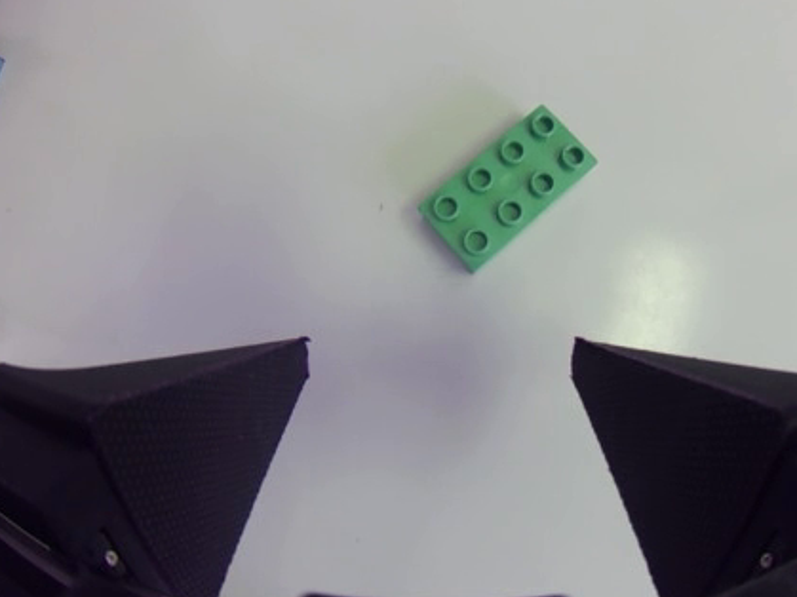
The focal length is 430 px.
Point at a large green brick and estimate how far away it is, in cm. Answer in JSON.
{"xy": [508, 191], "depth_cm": 15.4}
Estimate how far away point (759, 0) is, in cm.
18.2
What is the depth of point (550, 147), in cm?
15.6
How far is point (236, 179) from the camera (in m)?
0.18
